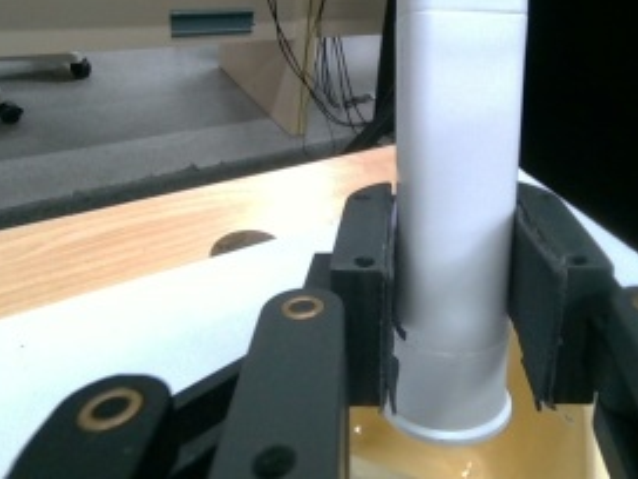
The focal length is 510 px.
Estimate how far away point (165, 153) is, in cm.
144.0
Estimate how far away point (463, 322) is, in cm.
9.4
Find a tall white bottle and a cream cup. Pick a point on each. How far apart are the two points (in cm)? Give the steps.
Tall white bottle: pixel (458, 177), depth ≈ 8.8 cm
Cream cup: pixel (458, 212), depth ≈ 8.9 cm
Difference across the image ≈ 0.6 cm
Depth difference = 8.9 - 8.8 = 0.1 cm
Distance = √(difference across the image² + depth difference²) = √(0.6² + 0.1²) = 0.6 cm
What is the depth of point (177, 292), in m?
0.282
